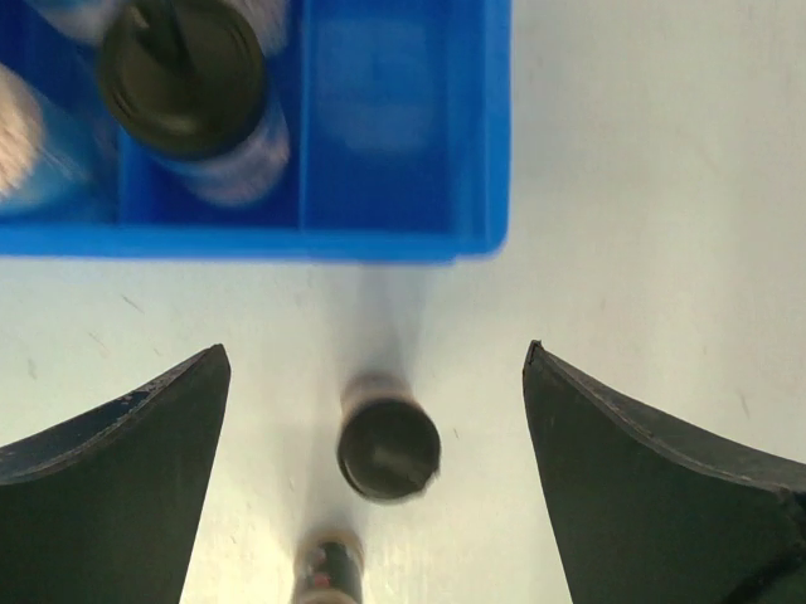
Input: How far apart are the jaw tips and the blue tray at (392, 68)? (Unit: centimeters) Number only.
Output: 22.6
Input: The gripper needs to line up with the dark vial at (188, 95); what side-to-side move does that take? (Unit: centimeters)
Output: 6.9 left
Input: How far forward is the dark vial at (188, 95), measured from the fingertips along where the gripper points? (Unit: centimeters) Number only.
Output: 10.3
